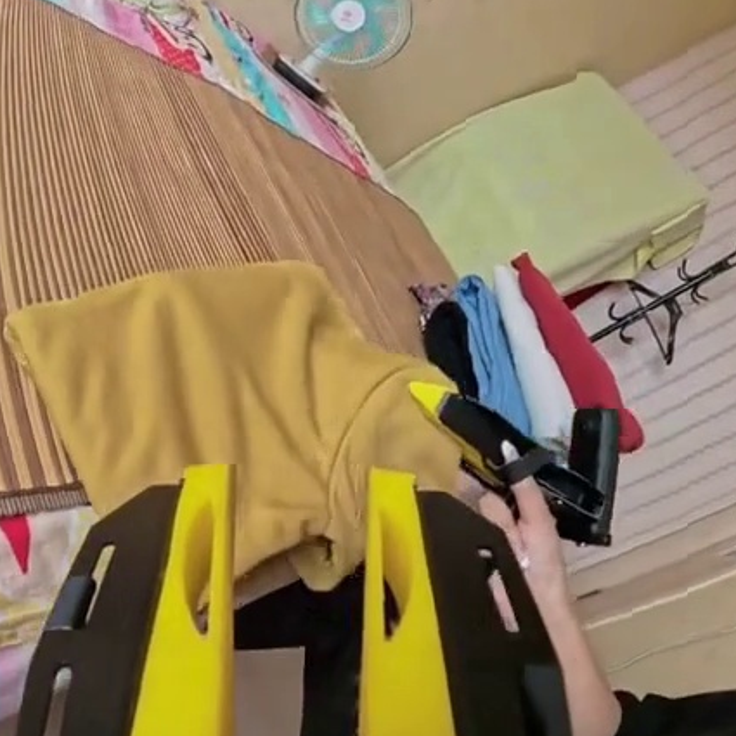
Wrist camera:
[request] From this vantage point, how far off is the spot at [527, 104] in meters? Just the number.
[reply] 2.09
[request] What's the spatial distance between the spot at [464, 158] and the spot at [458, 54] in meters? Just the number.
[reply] 0.49
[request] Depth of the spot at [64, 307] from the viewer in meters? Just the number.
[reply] 0.27
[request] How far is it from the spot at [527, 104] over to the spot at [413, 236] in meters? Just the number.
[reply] 1.41
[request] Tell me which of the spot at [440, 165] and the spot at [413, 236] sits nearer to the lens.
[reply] spot at [413, 236]
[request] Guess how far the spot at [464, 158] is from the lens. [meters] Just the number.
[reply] 2.16
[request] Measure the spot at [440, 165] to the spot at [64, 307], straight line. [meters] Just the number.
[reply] 2.19
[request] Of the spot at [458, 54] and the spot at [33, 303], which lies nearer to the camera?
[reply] spot at [33, 303]
